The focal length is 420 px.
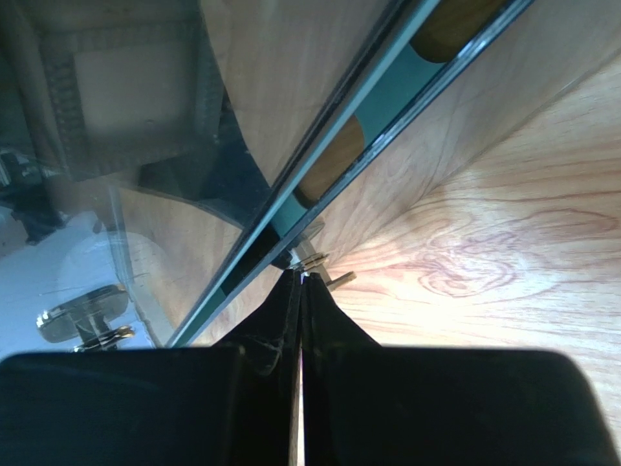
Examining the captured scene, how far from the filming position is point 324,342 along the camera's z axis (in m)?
0.082

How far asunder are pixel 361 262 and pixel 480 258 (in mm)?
68

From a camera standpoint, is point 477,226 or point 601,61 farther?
point 477,226

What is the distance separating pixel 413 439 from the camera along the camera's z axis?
3.0cm

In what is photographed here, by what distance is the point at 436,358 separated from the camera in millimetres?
34

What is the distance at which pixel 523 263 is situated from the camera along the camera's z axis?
142 millimetres

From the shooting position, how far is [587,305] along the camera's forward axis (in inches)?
5.11

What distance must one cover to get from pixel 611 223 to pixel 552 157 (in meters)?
0.024

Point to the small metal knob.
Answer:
(315, 263)

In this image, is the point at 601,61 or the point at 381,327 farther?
the point at 381,327

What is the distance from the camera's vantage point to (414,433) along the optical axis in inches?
1.20

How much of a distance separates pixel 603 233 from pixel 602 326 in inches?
1.20

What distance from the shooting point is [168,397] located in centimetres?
3.2

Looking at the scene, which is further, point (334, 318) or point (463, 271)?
point (463, 271)

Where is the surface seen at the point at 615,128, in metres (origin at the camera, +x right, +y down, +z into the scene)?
(0.079, -0.027, 0.108)

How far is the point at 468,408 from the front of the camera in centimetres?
3.2

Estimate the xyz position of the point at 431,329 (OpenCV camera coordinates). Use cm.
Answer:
(5.5, 4.3, 18.9)

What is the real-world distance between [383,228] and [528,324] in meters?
0.070
